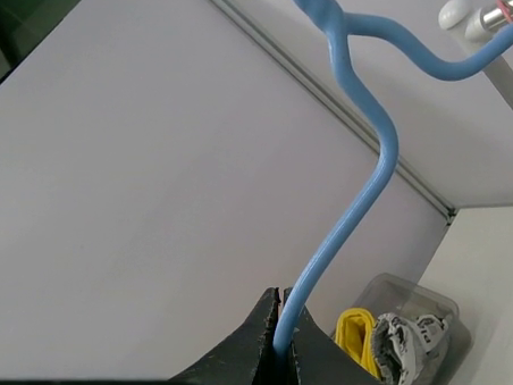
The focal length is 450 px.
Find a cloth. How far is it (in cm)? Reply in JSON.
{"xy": [410, 348], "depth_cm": 70.6}
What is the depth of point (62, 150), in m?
0.831
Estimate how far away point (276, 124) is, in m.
0.990
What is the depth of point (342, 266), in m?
1.055
